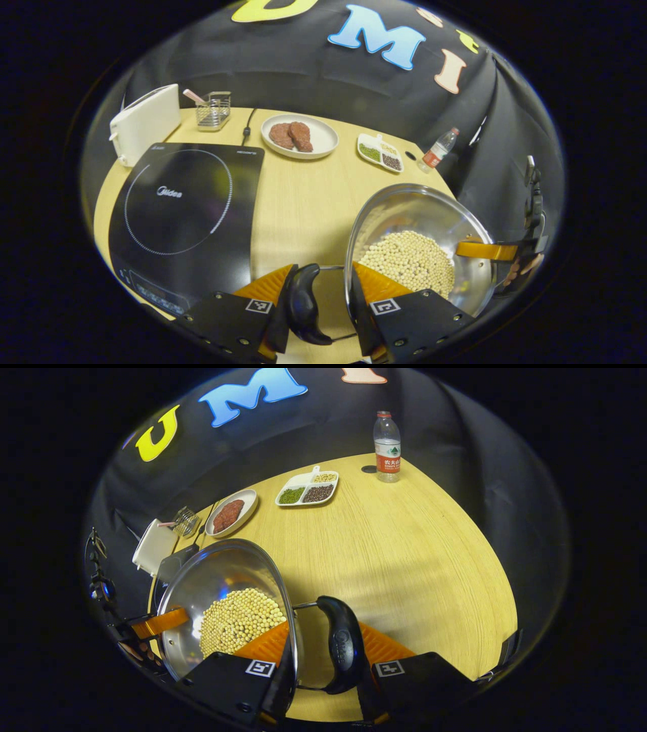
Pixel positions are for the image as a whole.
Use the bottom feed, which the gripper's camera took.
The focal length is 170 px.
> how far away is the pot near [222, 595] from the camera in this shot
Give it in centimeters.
20.8 centimeters
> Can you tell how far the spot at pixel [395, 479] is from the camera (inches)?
13.4 inches
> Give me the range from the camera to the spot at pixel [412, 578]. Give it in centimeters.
21.5 centimeters
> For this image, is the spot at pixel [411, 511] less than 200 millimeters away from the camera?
no
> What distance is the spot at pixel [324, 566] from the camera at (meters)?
0.269 meters
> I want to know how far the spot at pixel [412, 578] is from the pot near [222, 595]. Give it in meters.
0.293 meters
